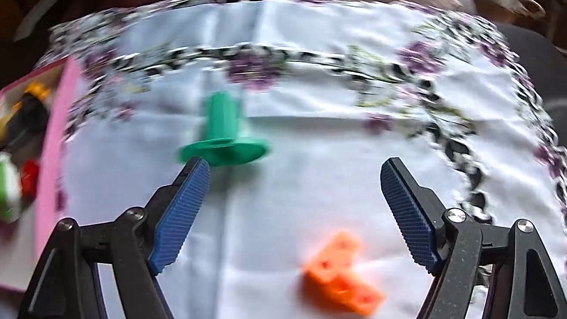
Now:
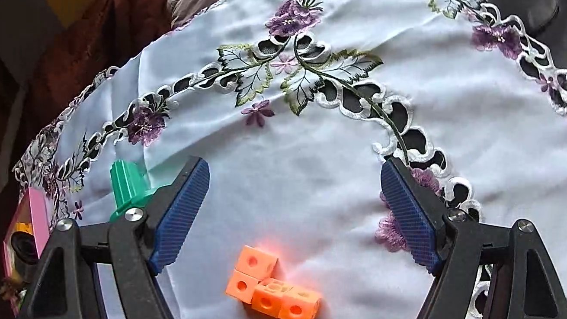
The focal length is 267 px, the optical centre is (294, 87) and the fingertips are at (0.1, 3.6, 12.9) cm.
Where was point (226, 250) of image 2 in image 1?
[307, 226]
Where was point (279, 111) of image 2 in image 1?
[394, 129]
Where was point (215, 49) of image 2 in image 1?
[345, 44]
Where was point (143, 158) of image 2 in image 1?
[243, 102]
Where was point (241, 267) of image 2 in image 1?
[332, 248]
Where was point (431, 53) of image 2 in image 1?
[508, 146]
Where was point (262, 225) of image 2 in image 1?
[352, 215]
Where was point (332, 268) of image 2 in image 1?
[396, 273]
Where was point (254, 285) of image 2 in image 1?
[339, 268]
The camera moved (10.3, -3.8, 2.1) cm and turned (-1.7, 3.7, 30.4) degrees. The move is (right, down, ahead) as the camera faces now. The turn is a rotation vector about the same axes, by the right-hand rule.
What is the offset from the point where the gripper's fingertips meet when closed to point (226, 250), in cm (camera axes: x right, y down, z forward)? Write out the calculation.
Same point in image 1: (307, 226)
Lens distortion: too large to triangulate
Estimated depth ≈ 17.3 cm
Right of the camera ≈ -5.3 cm
Down from the camera ≈ 12.6 cm
Offset = (right, down, depth) − fingertips = (-5.3, 12.6, 17.3) − (0.1, 3.6, 12.9) = (-5.4, 9.0, 4.4) cm
Between the fingers? no
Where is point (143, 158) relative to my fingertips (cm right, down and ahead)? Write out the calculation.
Same point in image 1: (243, 102)
Lens distortion: too large to triangulate
Estimated depth ≈ 24.3 cm
Right of the camera ≈ -16.1 cm
Down from the camera ≈ 7.5 cm
Offset = (right, down, depth) − fingertips = (-16.1, 7.5, 24.3) − (0.1, 3.6, 12.9) = (-16.2, 3.9, 11.4) cm
Between the fingers? no
